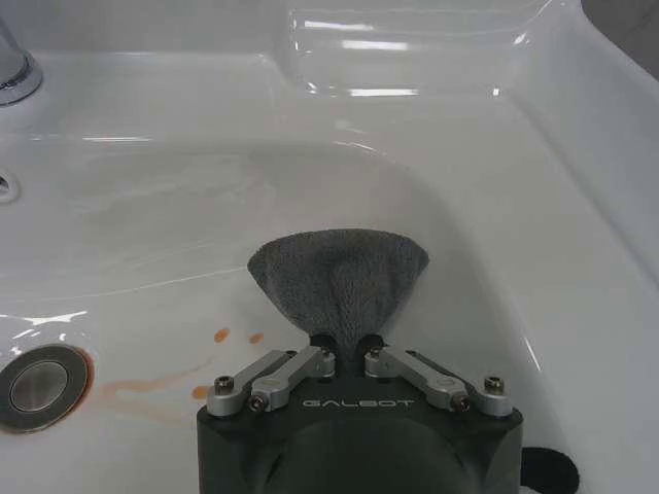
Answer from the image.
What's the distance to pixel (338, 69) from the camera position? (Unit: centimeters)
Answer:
28.0 cm
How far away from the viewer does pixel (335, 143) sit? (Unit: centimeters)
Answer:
25.8 cm
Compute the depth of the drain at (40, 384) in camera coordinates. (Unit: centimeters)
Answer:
26.9 cm
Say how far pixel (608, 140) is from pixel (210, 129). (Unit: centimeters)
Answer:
24.5 cm
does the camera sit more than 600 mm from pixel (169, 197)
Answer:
No
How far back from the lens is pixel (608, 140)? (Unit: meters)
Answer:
0.240 m
